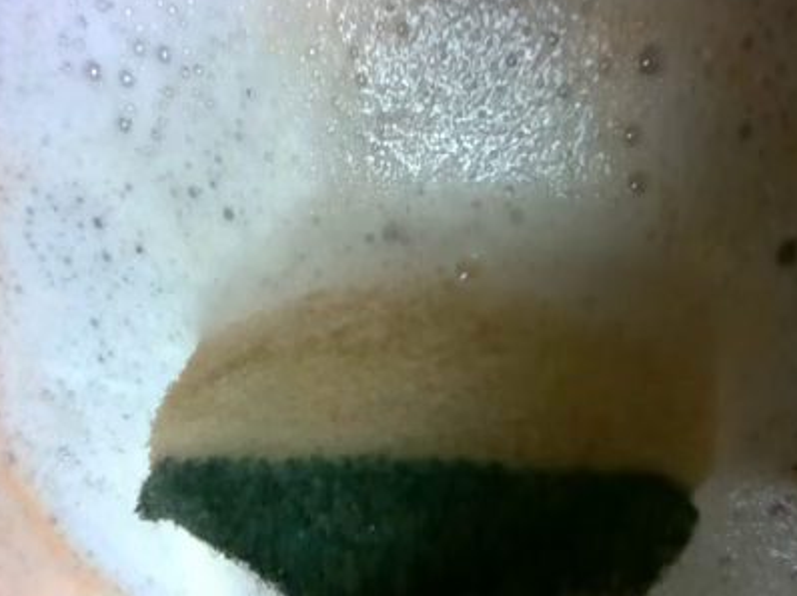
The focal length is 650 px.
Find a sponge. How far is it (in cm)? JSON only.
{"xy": [431, 441], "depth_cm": 7.3}
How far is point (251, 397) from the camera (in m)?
0.08
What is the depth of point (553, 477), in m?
0.07
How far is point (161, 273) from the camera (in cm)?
8.2
